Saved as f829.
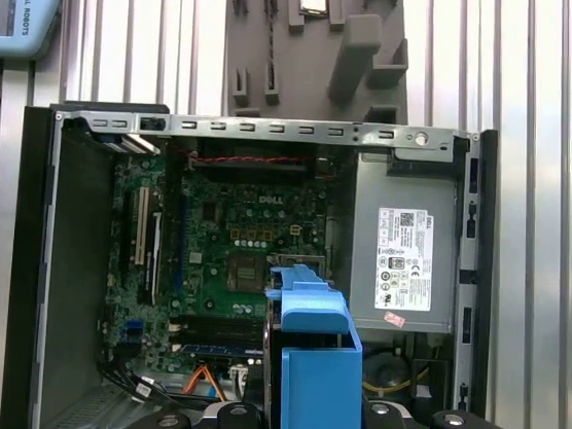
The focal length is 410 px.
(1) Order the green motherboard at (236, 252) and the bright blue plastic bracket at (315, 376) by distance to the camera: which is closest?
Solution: the bright blue plastic bracket
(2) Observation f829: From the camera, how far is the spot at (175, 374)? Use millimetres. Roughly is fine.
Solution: approximately 448mm
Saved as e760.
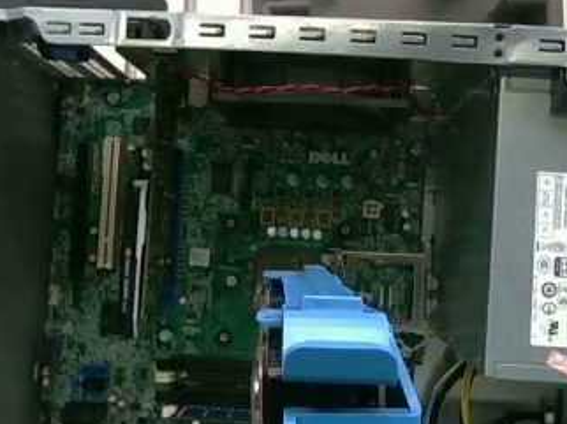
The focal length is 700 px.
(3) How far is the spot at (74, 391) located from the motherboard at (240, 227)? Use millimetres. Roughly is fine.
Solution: approximately 153mm
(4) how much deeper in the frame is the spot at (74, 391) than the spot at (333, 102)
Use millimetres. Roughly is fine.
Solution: approximately 139mm
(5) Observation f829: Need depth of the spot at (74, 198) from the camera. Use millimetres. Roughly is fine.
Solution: approximately 352mm
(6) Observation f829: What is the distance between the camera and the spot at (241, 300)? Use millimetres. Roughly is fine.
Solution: approximately 453mm
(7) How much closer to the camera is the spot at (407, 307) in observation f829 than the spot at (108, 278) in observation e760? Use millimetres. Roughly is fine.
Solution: 149mm
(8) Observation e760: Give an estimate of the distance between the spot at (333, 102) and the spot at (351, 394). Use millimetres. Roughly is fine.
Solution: approximately 219mm
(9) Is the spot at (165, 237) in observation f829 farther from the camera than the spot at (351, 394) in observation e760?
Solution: yes
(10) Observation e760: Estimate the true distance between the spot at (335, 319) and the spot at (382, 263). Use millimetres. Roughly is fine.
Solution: approximately 326mm
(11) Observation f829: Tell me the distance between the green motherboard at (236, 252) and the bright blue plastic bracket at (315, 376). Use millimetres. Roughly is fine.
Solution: approximately 354mm
